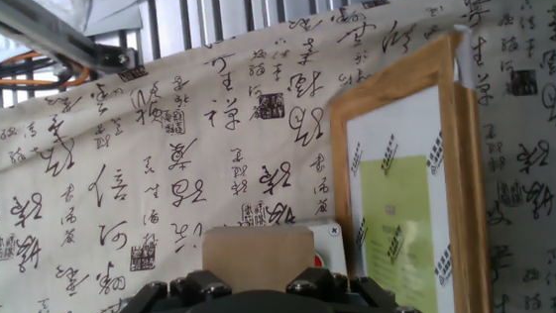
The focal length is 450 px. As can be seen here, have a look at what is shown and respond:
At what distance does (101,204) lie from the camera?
53.4 cm

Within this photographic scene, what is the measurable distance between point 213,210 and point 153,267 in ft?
0.317

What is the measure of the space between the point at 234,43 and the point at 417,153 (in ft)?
0.909

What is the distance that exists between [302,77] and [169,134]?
17.6cm

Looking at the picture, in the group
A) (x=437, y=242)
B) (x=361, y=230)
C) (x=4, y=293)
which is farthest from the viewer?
(x=4, y=293)

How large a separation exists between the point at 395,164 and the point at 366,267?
0.138 meters

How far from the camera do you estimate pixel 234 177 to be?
1.761 feet

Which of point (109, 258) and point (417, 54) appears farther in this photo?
point (109, 258)

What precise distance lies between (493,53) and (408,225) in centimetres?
29.0

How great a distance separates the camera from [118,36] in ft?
1.808

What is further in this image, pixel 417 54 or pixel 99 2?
pixel 99 2

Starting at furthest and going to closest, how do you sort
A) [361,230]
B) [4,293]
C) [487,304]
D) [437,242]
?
[4,293] → [361,230] → [437,242] → [487,304]

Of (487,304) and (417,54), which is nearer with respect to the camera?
(487,304)

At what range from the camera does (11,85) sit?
1.783 ft

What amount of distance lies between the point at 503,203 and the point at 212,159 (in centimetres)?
35.0

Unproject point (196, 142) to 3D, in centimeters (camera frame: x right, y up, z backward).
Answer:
(-9.9, 1.7, -54.1)

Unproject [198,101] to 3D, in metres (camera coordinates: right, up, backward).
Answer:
(-0.097, 0.067, -0.543)

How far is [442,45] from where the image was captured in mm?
304

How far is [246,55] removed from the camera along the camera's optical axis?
0.525 m

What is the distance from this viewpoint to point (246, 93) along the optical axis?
54.3 cm

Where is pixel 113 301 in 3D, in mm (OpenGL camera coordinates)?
(-193, -170, -524)

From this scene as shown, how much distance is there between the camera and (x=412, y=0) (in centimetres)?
53.9

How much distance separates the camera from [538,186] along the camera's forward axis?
0.541 m
